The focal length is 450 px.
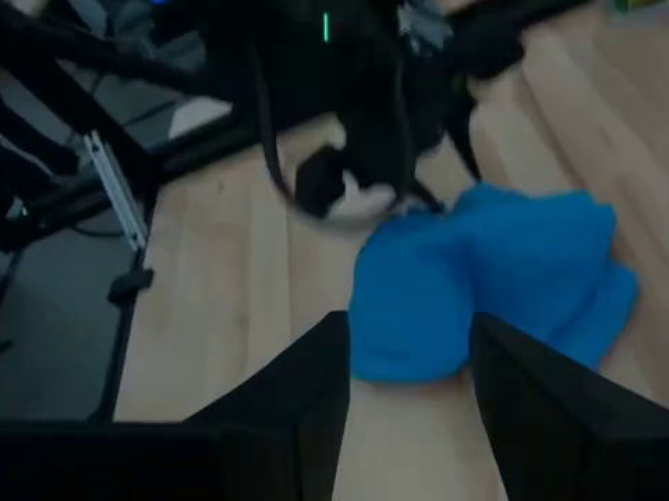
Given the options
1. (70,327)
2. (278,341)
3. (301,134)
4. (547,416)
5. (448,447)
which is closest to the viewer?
(547,416)

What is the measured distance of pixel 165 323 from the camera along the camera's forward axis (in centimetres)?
49.4

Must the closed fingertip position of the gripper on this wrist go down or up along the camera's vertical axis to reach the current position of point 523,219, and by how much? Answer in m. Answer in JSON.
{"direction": "up", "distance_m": 0.041}

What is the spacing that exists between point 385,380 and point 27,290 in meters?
2.381

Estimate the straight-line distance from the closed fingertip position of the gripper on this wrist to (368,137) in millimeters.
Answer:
188

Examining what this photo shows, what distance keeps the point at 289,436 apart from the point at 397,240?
10.70 inches

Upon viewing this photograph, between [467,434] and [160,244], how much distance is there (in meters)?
0.431

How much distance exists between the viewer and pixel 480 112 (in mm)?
475

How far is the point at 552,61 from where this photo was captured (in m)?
0.471

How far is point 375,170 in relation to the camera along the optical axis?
0.986ft

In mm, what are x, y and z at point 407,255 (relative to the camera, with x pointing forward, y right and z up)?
(315, 52, -3)

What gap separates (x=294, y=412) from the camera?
6.1 cm

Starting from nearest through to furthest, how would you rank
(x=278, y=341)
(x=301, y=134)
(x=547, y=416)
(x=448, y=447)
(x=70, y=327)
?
(x=547, y=416)
(x=448, y=447)
(x=278, y=341)
(x=301, y=134)
(x=70, y=327)

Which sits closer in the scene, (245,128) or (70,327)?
(245,128)

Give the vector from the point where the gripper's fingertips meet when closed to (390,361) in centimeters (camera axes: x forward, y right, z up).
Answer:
(21.9, 2.3, -6.1)

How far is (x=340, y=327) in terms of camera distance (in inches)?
3.71

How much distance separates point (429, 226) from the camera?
318mm

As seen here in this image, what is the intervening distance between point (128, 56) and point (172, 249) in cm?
22.1

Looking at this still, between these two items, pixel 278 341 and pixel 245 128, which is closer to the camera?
pixel 278 341

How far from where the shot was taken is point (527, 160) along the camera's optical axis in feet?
1.355

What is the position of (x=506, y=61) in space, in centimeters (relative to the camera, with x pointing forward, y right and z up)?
(28.2, 11.0, 12.1)

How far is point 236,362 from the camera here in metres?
0.424

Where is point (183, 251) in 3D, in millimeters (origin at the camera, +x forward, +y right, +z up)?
(551, -178, -1)

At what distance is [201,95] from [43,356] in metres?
1.738

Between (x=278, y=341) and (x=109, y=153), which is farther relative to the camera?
(x=109, y=153)

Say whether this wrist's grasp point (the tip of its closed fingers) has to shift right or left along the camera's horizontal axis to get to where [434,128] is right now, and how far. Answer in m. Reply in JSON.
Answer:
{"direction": "right", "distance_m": 0.041}
